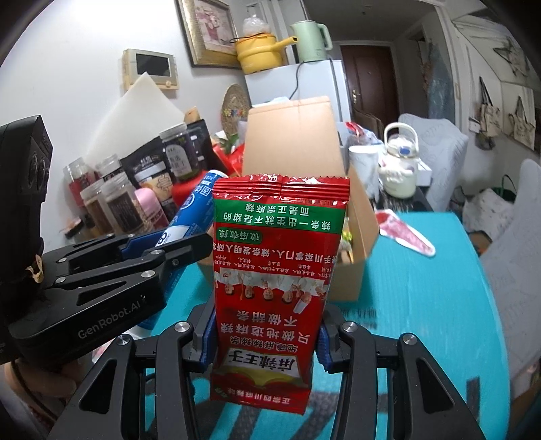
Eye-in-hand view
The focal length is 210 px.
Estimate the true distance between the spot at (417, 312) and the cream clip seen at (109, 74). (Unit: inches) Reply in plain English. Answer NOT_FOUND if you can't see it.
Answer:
NOT_FOUND
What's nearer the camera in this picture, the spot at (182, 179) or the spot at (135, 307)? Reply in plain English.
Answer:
The spot at (135, 307).
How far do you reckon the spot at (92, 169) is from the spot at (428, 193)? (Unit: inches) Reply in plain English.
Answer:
Close to 36.1 inches.
